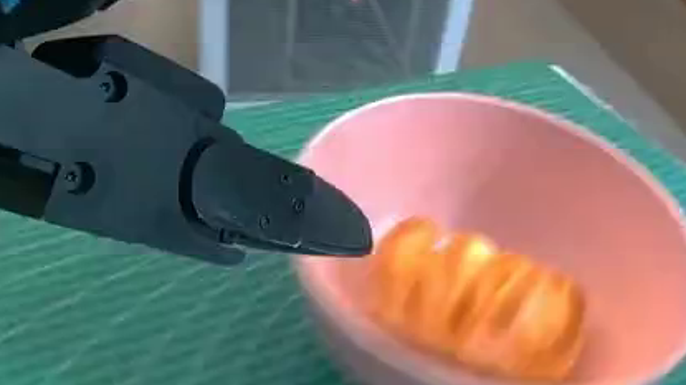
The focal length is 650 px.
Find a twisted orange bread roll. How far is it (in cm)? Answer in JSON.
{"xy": [481, 299], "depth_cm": 33.4}
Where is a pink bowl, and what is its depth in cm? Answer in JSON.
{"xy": [643, 235], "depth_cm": 33.7}
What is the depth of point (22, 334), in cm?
32.6
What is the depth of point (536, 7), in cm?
237.8
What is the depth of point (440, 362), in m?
0.332
